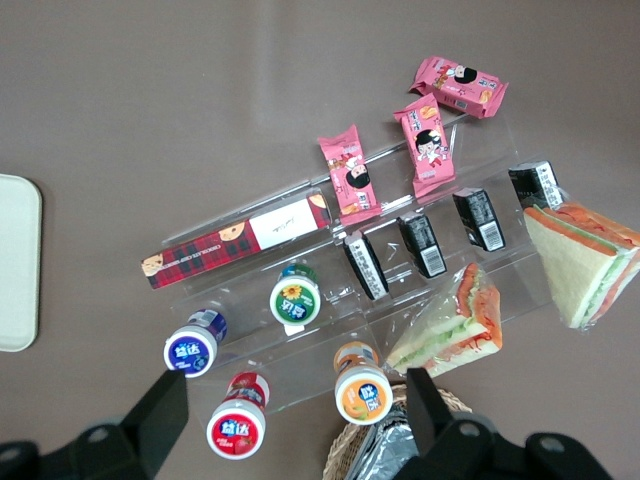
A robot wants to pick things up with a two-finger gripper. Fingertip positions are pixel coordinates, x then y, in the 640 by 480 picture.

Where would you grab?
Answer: [[392, 150], [450, 136]]

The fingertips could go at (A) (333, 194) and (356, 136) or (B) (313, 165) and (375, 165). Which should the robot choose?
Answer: B

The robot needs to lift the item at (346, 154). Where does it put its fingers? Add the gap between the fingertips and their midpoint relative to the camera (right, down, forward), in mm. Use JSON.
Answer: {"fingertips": [[315, 166], [378, 179]], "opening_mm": 88, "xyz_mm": [31, -93, 530]}

